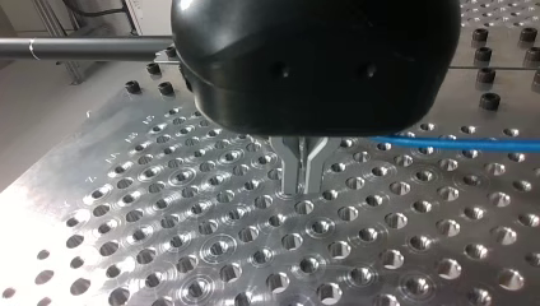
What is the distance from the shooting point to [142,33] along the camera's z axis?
180.7 centimetres

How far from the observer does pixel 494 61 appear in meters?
0.253

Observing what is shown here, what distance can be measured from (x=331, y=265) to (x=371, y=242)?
20mm

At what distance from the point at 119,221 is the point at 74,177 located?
0.178 feet

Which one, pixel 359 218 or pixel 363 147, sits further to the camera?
pixel 363 147

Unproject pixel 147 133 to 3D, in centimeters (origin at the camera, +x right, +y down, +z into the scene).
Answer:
(-8.1, -2.0, 24.7)

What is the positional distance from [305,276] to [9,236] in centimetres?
14.9

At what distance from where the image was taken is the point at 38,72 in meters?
2.245

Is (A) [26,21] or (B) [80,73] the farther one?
(A) [26,21]

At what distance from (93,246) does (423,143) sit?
16.4 cm

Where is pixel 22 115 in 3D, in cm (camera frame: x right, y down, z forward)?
(-121.8, -24.0, 187.4)

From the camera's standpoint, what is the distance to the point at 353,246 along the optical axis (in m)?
0.158

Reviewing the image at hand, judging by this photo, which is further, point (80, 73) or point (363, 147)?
point (80, 73)

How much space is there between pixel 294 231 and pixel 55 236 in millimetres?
116

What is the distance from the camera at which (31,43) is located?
1.678 ft

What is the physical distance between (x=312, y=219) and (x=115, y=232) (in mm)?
93

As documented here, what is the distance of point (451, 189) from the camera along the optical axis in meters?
0.174

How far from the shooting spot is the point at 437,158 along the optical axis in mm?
191

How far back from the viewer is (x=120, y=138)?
24.8 cm

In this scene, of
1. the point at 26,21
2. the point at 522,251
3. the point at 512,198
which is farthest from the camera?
the point at 26,21

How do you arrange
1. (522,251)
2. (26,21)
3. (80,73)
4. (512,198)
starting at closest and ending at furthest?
1. (522,251)
2. (512,198)
3. (80,73)
4. (26,21)

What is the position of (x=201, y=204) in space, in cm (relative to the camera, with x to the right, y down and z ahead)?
(-3.6, 1.9, 19.0)

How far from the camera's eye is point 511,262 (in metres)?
0.143
